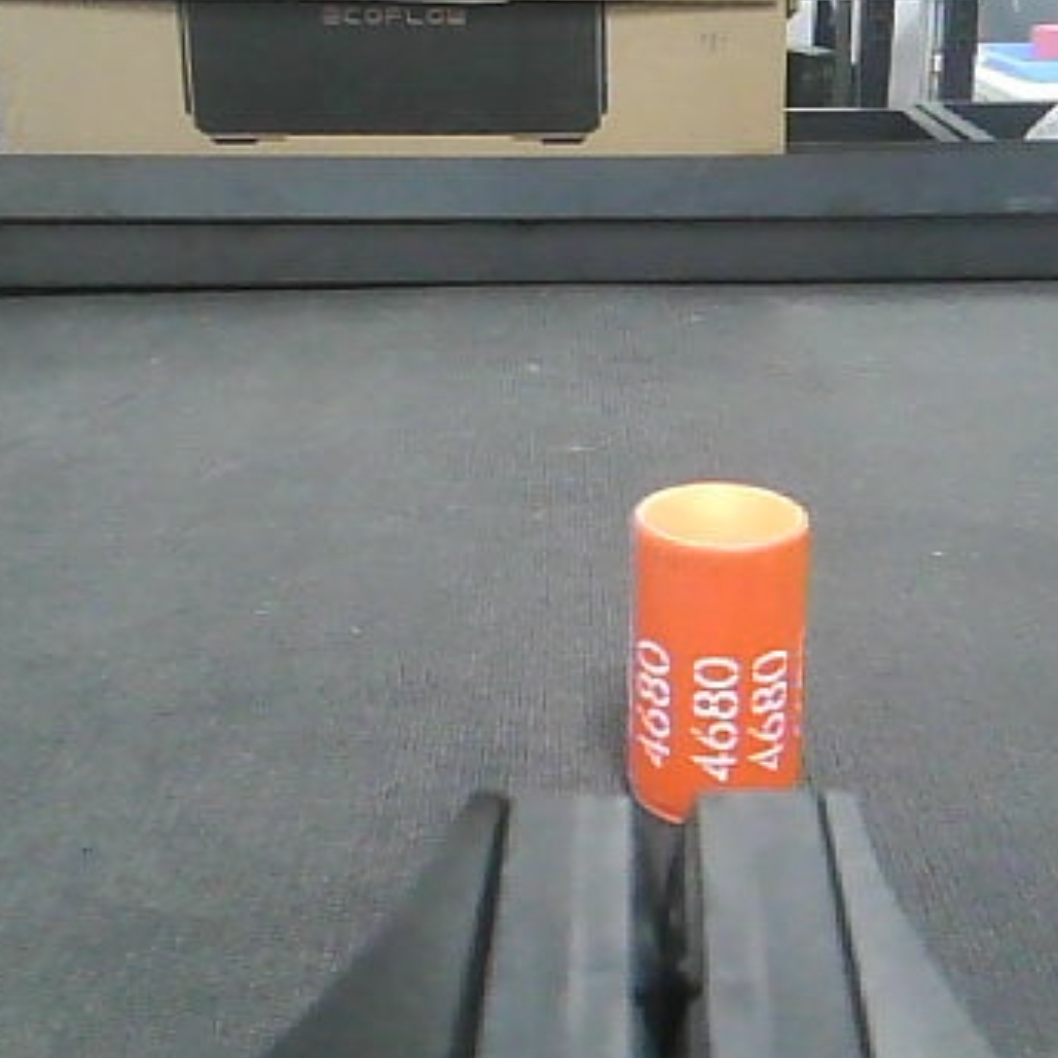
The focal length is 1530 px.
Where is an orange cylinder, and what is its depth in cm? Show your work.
Position in the image: (720, 544)
Endpoints: (630, 649), (803, 653)
Span in pixels = √((803 − 630)² + (653 − 649)²) = 173 px
True span ≈ 4.4 cm
Depth = focal length × true span ÷ span in pixels = 1530 × 4.4 ÷ 173 = 38.9 cm
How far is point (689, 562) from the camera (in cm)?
37.0
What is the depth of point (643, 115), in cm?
88.7
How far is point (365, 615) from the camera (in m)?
0.503
